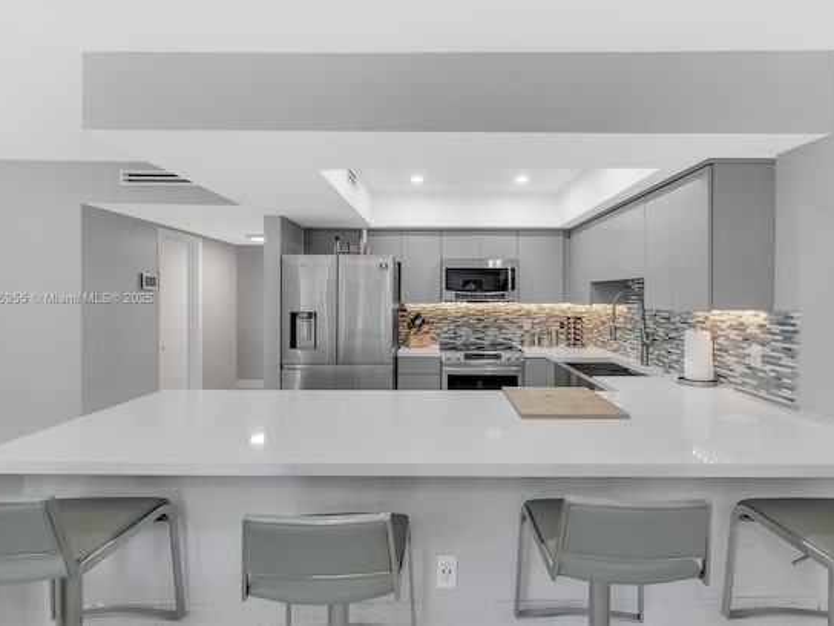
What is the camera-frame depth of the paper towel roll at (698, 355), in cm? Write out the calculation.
Opposite edges: (700, 330), (698, 382)
Physical size parallel to the image plane ~ 30.3 cm
Size in pixels = sqrt((700 - 698)**2 + (382 - 330)**2) = 52 px
Focal length ~ 470 px
Depth = focal length * physical size / size in pixels = 470 * 30.3 / 52 = 273.9 cm
